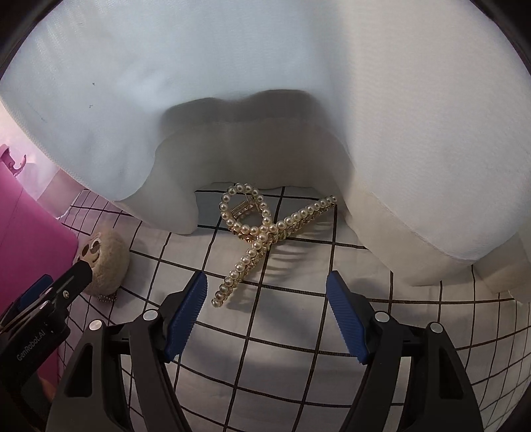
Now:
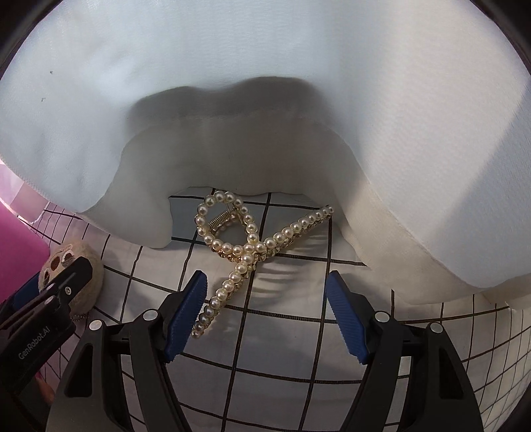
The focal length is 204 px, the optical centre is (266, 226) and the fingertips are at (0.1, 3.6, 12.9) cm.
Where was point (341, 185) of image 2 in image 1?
[341, 179]
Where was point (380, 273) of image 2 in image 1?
[379, 256]
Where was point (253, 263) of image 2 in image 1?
[267, 242]
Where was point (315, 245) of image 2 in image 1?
[322, 230]
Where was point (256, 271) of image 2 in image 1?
[270, 251]
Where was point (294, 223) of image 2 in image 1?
[301, 209]
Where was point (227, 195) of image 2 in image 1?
[246, 186]
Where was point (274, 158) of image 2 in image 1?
[285, 157]
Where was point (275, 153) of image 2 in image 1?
[286, 152]
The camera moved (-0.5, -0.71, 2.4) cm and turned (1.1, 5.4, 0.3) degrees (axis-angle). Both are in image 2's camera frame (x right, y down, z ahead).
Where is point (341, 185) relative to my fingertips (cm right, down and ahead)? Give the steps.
Same point in image 1: (341, 179)
Lens distortion: too large to triangulate
Estimated depth ~ 11.0 cm
Right of the camera ~ 4.3 cm
Down from the camera ~ -2.3 cm
Offset = (right, down, depth) - fingertips = (4.3, -2.3, 11.0) - (0.1, 3.6, 12.9) = (4.2, -5.9, -1.9) cm
Between the fingers? no
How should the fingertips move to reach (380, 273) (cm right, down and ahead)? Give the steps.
Same point in image 1: (379, 256)
Lens distortion: noticeable, but triangulation still works here
Without the rotation = (379, 256) rotated by (-1.1, -5.4, -0.3) degrees = (355, 258)
Disparity in x = 355 - 380 = -25 px
Pixels from centre = 355 - 266 = 89 px
Depth = (focal length * move right - pixels from centre * move ahead) / disparity = (204 * (-0.5) - 89 * 2.4) / (-25) = (-102 - 213.6) / (-25) = -315.6 / (-25) = 12.6 cm
Right of the camera ~ 8.1 cm
Down from the camera ~ 3.4 cm
Offset = (right, down, depth) - fingertips = (8.1, 3.4, 12.6) - (0.1, 3.6, 12.9) = (8.0, -0.2, -0.3) cm
Between the fingers? no
